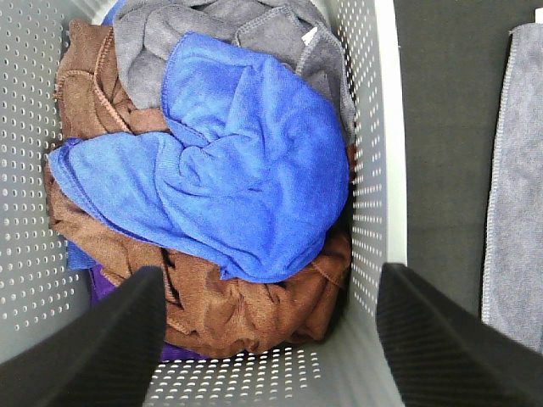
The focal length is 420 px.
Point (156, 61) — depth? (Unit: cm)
I'd say 34.6 cm.
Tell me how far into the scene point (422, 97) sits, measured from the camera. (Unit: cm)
Looks like 40.2 cm.
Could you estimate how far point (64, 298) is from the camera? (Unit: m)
Estimated at 0.345 m.
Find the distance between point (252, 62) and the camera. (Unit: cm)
32.8 cm.
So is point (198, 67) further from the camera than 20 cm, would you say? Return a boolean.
True
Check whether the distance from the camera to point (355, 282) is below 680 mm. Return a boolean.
True
